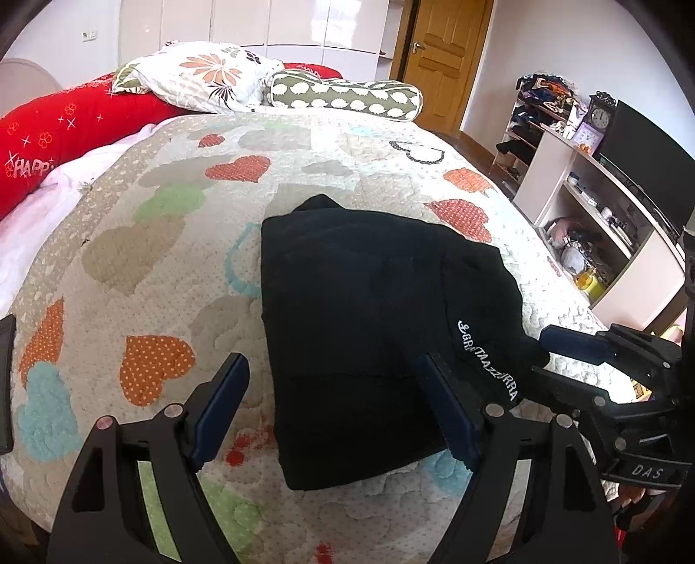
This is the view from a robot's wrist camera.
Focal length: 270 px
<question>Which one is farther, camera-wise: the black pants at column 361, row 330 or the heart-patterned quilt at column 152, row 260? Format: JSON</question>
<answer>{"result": "heart-patterned quilt"}</answer>
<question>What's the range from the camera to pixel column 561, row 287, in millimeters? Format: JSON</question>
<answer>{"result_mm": 259}</answer>
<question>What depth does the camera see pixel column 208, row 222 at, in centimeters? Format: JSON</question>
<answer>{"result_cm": 24.7}</answer>
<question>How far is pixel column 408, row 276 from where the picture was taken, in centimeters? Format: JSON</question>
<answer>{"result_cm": 16.6}</answer>
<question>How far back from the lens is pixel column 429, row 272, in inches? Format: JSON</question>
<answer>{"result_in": 6.7}</answer>
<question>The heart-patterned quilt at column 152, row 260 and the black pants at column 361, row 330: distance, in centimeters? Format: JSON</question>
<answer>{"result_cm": 19.8}</answer>
